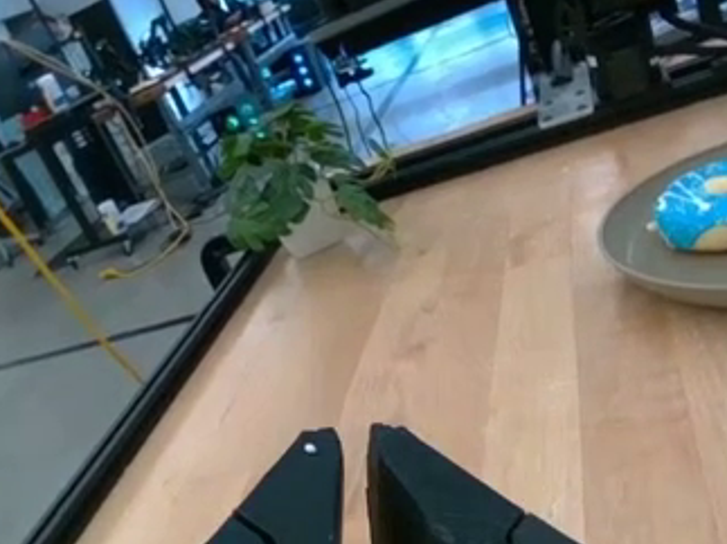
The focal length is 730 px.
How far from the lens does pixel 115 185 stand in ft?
14.963

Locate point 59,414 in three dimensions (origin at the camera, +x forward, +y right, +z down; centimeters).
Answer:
(268.5, -117.8, 55.4)

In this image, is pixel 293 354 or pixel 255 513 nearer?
pixel 255 513

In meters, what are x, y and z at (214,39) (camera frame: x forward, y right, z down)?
(4.299, -0.882, -1.366)

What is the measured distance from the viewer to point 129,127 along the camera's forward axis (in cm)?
442.6

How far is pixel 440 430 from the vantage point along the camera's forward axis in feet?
1.315

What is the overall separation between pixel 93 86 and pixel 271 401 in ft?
14.010

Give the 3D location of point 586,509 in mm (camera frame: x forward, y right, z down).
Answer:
(315, 93, 101)

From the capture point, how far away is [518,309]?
486mm

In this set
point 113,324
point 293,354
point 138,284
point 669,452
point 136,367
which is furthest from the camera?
point 138,284

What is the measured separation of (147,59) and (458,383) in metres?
4.416

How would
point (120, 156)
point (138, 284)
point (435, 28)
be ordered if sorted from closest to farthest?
point (435, 28), point (138, 284), point (120, 156)

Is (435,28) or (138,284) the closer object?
(435,28)

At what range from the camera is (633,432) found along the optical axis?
34.5 cm

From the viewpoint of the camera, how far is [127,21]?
4.464 meters

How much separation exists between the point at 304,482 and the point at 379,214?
1.863 feet

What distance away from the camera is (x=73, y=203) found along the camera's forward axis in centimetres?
446.9

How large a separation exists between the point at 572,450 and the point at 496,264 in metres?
0.224

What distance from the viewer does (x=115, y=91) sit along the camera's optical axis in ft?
14.303

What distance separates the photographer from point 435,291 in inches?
21.93

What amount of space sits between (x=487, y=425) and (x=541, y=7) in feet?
2.953

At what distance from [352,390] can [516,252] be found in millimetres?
171

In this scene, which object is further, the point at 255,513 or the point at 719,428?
the point at 719,428
